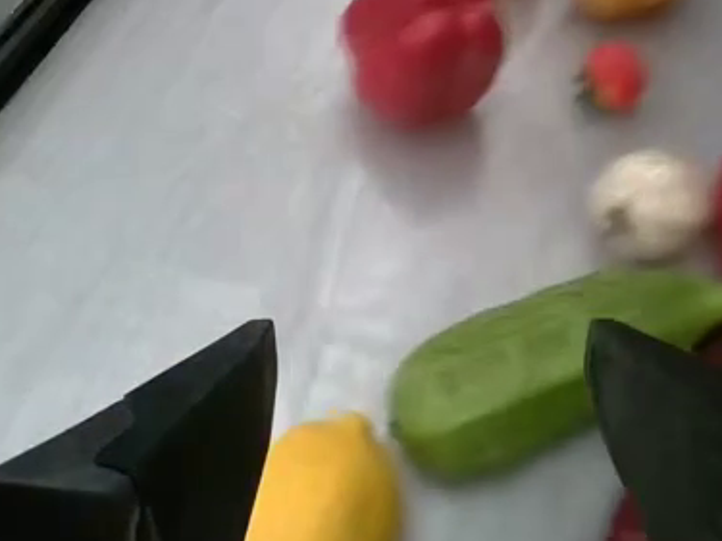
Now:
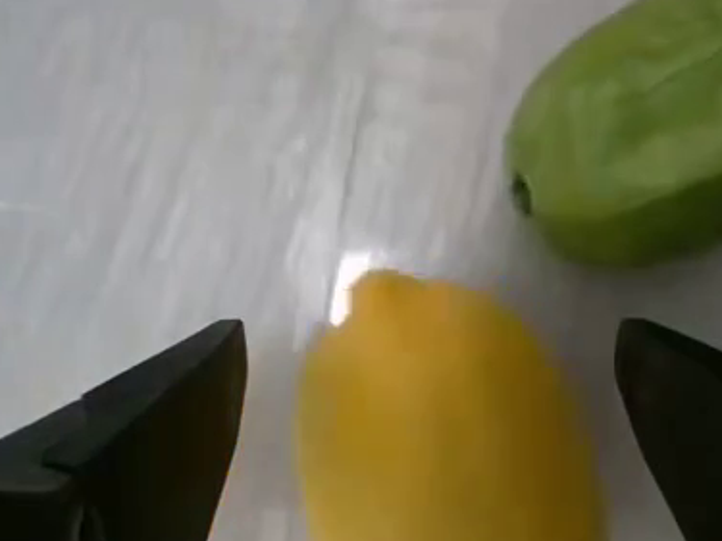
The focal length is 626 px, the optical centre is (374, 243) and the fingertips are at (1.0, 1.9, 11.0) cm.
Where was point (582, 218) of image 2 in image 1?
[426, 437]
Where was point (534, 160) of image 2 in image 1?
[403, 405]
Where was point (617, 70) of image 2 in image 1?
[439, 358]
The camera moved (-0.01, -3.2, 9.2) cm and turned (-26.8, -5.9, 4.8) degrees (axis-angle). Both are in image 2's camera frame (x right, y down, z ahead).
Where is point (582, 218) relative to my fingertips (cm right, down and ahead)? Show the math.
Same point in image 1: (426, 437)
Lens distortion: small
Without the rotation = (426, 437) rotated by (26.8, 5.9, -4.8) degrees = (494, 130)
Disparity in x = 494 − 582 = -88 px
Pixels from centre = 494 − 374 = 120 px
Depth = (focal length × move right − pixels from centre × move ahead) / disparity = (626 × (-0.01) − 120 × 9.2) / (-88) = (-6.26 − 1104) / (-88) = -1110.26 / (-88) = 12.6 cm
Right of the camera = (x − centre x) × depth / focal length = (582 − 374) × 12.6 / 626 = 4.2 cm
Down from the camera = (y − centre y) × depth / focal length = (218 − 243) × 12.6 / 626 = -0.5 cm
Offset = (right, down, depth) − fingertips = (4.2, -0.5, 12.6) − (1.0, 1.9, 11.0) = (3.2, -2.4, 1.6) cm
Would the fingertips close on that exact spot? no
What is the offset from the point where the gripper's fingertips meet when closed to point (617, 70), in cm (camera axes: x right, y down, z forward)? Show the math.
Same point in image 1: (439, 358)
Lens distortion: small
Without the rotation = (439, 358) rotated by (26.8, 5.9, -4.8) degrees = (506, 49)
Disparity in x = 506 − 617 = -111 px
Pixels from centre = 506 − 374 = 132 px
Depth = (focal length × move right − pixels from centre × move ahead) / disparity = (626 × (-0.01) − 132 × 9.2) / (-111) = (-6.26 − 1214.4) / (-111) = -1220.66 / (-111) = 11.0 cm
Right of the camera = (x − centre x) × depth / focal length = (617 − 374) × 11.0 / 626 = 4.3 cm
Down from the camera = (y − centre y) × depth / focal length = (70 − 243) × 11.0 / 626 = -3.0 cm
Offset = (right, down, depth) − fingertips = (4.3, -3.0, 11.0) − (1.0, 1.9, 11.0) = (3.3, -4.9, 0.0) cm
Would the fingertips close on that exact spot? no
